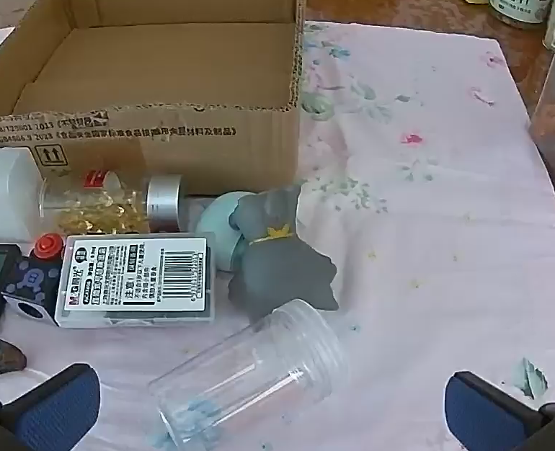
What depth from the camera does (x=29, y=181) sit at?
322mm

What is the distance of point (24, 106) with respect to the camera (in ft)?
1.369

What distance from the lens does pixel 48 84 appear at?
438 mm

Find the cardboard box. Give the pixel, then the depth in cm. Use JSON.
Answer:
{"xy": [148, 72], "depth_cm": 45.0}

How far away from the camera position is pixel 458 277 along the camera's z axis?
325 millimetres

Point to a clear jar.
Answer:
[253, 378]

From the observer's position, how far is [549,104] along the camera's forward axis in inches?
15.34

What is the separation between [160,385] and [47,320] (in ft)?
0.268

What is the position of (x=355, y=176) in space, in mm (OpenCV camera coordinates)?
(56, -36, 383)

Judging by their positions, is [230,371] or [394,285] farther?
[394,285]

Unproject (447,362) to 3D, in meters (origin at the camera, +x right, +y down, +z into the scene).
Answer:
(0.097, 0.077, 0.288)

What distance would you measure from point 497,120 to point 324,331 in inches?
10.41

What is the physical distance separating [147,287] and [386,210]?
6.77 inches

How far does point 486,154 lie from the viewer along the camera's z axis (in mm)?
403

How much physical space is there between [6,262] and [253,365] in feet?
0.585

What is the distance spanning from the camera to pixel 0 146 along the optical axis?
32.8 centimetres

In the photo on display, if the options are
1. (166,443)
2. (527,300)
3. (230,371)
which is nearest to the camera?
(166,443)

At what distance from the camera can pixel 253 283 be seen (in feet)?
0.938

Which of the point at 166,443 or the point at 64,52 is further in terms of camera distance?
the point at 64,52
